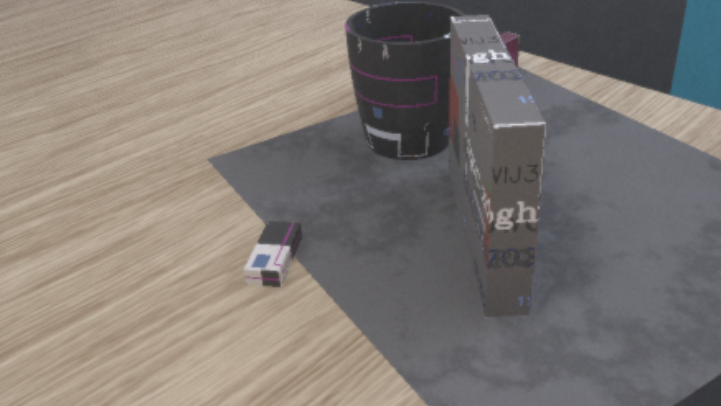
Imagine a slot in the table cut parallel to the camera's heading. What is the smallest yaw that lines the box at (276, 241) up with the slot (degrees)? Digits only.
13
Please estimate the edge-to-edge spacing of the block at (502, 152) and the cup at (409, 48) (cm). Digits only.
1.6
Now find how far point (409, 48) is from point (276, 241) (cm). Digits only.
16.9
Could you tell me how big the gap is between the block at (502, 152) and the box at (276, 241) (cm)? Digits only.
11.2
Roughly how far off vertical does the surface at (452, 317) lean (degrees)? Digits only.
90
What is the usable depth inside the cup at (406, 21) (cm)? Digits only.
9.9
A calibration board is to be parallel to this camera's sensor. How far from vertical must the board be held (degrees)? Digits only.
34
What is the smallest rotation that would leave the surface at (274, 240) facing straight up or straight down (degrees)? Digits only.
0
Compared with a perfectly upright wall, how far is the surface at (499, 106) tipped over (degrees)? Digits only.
90
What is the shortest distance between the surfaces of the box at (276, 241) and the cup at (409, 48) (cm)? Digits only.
11.8
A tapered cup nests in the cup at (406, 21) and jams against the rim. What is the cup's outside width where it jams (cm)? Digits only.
8.7
